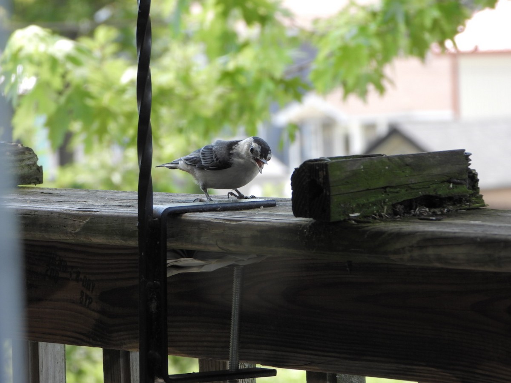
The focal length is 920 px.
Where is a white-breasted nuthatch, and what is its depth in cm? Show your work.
Pixel: (225, 164)
Edge pixels: (156, 166), (271, 156)
Size in pixels = sqrt((271 - 156)**2 + (166 - 156)**2) = 115 px
Real size ~ 14.7 cm
Depth = focal length * real size / size in pixels = 920 * 14.7 / 115 = 117.6 cm
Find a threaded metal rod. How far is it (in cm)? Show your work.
Pixel: (235, 319)
Edge pixels: (233, 381), (238, 265)
Size in pixels = sqrt((238 - 233)**2 + (381 - 265)**2) = 116 px
Real size ~ 11.2 cm
Depth = focal length * real size / size in pixels = 920 * 11.2 / 116 = 88.8 cm
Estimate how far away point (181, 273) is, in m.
0.95
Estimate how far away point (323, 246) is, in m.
0.82
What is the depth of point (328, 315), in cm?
88.2
